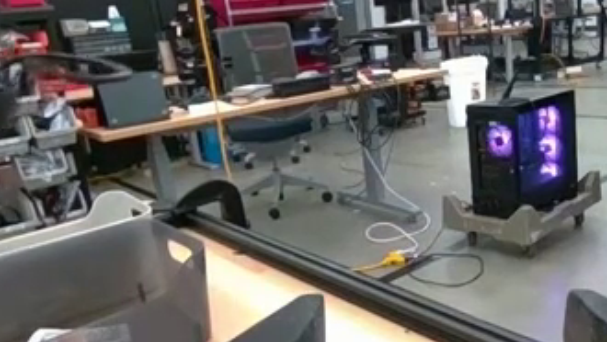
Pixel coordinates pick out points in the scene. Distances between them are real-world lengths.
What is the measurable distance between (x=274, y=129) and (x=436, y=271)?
1.333 meters

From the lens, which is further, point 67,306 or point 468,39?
point 468,39

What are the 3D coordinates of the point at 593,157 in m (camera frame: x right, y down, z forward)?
(1.670, -0.084, 3.257)

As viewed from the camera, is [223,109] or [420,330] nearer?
[420,330]

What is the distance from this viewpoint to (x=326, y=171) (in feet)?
12.784

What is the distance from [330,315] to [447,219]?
2.184m

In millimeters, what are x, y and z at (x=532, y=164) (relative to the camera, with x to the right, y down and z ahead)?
(960, -29, 2400)

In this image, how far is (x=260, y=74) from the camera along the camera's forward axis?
3004mm

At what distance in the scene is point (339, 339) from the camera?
1.575ft

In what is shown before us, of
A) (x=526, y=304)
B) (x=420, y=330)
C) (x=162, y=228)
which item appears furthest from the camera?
(x=526, y=304)

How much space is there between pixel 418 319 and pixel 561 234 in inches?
86.75

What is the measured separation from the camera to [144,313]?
0.483m

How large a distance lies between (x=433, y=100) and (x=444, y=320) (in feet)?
16.008

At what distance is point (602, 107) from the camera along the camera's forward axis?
4.058 m

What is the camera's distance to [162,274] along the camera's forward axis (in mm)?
600

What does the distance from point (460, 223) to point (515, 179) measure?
326 mm

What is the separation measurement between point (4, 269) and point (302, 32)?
121.21 inches

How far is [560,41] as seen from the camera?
4.512m

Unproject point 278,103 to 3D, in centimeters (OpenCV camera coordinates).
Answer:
(-9.1, -27.0, 249.5)

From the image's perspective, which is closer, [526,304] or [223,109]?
[526,304]

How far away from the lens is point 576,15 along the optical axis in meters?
4.270

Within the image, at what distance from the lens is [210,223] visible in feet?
2.644

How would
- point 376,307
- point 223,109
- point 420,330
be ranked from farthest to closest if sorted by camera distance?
point 223,109 > point 376,307 > point 420,330
